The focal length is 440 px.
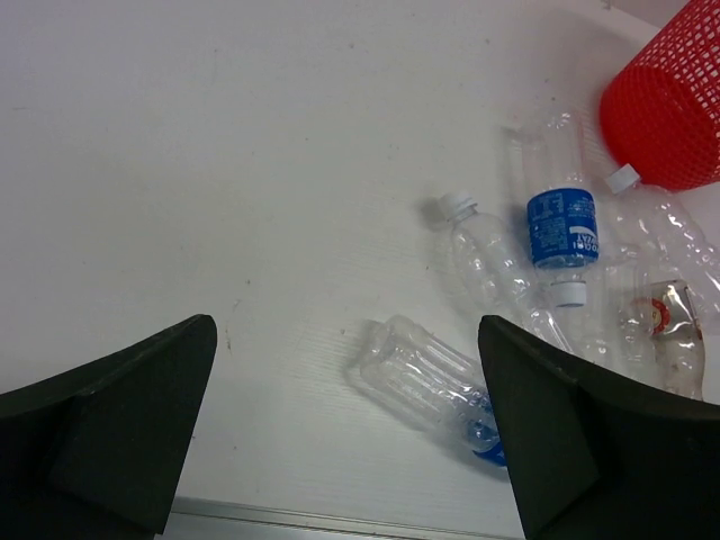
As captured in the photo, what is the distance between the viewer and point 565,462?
0.087 metres

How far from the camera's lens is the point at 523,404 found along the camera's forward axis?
0.356ft

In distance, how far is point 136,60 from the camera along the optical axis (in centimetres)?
38.7

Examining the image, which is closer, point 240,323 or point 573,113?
point 240,323

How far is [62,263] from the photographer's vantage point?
32.7 centimetres

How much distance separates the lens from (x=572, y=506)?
3.31 inches

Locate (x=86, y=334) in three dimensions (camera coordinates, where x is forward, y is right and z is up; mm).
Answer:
(319, -203, -43)

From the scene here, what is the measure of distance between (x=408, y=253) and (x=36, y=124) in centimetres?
32.8

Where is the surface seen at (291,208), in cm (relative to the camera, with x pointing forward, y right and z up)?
(39.4, -6.4, 6.0)

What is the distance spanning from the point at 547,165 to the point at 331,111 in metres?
0.254

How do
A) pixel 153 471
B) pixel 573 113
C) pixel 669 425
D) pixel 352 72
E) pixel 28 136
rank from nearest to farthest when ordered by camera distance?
pixel 669 425, pixel 153 471, pixel 28 136, pixel 352 72, pixel 573 113

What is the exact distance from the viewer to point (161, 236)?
0.354 m

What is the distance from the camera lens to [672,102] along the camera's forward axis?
17.77 inches

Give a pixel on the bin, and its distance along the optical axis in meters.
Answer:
(666,101), 0.456 meters

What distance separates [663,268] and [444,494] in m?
0.349

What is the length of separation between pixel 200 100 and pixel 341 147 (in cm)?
13.4

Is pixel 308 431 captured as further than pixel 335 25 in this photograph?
No

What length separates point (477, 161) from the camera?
18.56 inches
